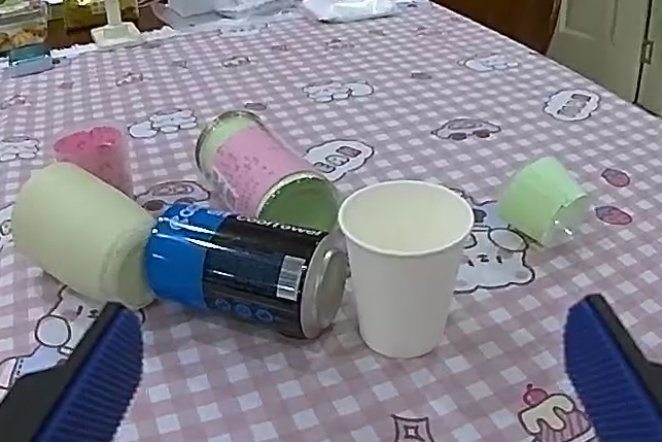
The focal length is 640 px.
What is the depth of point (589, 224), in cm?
48.1
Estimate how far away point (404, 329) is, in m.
0.348
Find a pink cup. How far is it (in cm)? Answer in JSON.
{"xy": [95, 154], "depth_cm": 46.5}
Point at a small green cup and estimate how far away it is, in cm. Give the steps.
Pixel: (542, 201)
Opposite edges: (514, 231), (572, 173)
Size in pixels = sqrt((572 - 514)^2 + (231 - 173)^2) = 82 px
Real size ≈ 6.0 cm
Depth = focal length * real size / size in pixels = 640 * 6.0 / 82 = 46.8 cm
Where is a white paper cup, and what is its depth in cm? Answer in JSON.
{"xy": [409, 268], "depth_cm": 32.2}
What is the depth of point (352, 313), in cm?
39.8
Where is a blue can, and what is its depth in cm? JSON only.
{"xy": [247, 268], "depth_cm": 35.5}
